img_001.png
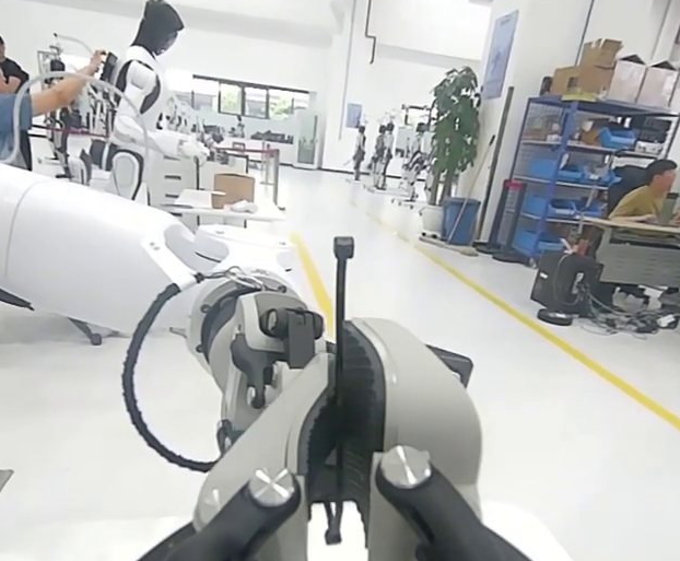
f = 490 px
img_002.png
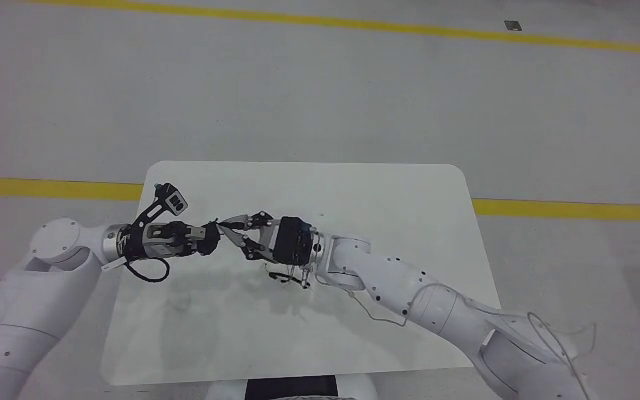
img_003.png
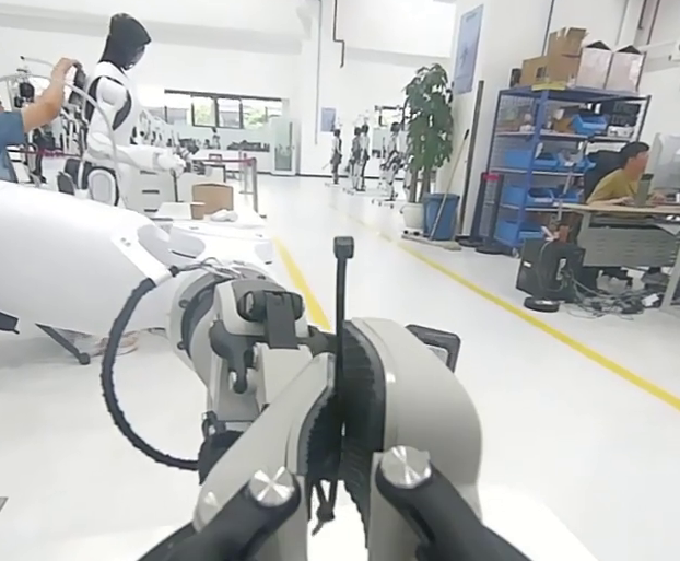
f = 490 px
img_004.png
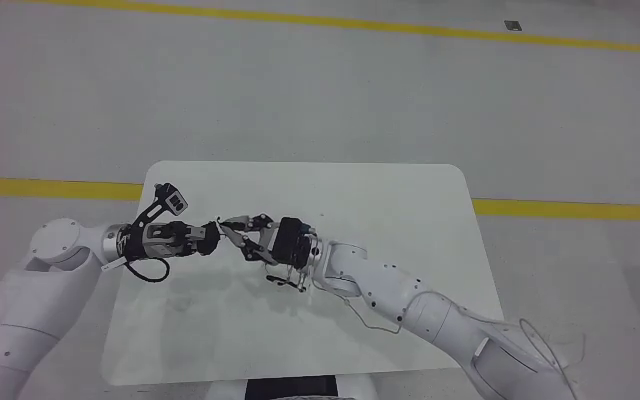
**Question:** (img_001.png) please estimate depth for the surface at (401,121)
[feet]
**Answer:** 23.8

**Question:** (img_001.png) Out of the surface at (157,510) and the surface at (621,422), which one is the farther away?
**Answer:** surface at (621,422)

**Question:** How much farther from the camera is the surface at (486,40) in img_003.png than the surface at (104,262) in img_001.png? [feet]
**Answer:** 15.6

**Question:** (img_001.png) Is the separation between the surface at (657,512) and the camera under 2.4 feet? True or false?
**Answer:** False.

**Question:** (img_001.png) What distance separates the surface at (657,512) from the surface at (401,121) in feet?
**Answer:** 20.9

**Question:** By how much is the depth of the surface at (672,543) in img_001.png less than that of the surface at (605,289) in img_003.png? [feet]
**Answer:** 8.0

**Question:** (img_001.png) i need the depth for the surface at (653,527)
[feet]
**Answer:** 5.0

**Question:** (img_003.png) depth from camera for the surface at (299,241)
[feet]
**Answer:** 16.9

